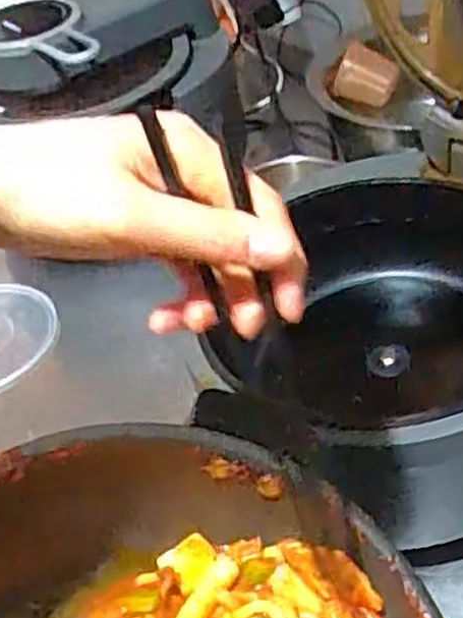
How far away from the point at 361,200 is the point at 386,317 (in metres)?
0.113

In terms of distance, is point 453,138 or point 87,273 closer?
point 453,138

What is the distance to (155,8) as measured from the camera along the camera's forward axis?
0.976m

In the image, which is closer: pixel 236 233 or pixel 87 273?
pixel 236 233

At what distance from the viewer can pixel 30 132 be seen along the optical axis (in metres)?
0.339

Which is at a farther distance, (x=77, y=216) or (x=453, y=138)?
(x=453, y=138)

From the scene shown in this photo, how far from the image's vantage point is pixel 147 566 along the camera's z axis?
43.8 centimetres

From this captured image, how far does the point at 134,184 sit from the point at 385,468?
0.881ft

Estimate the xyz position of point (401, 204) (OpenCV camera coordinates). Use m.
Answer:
(0.154, -0.093, 0.713)

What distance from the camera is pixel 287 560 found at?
0.430 meters

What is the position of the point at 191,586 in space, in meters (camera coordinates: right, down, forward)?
(-0.020, 0.150, 0.430)

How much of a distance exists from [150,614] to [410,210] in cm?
43.7

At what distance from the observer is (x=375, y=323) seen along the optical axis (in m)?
0.754

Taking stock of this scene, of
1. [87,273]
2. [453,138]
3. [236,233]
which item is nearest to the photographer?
[236,233]

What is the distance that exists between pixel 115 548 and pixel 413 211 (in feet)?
1.367

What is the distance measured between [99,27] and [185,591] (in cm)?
72.0

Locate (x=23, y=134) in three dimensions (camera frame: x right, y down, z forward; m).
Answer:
(-0.079, -0.067, 0.340)

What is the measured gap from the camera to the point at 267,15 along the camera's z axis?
1.194 meters

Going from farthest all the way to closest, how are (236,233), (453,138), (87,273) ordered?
(87,273), (453,138), (236,233)

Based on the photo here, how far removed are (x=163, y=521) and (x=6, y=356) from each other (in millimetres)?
519

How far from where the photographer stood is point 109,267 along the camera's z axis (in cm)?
100.1

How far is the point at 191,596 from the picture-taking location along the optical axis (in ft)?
1.380

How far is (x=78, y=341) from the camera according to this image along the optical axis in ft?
3.435
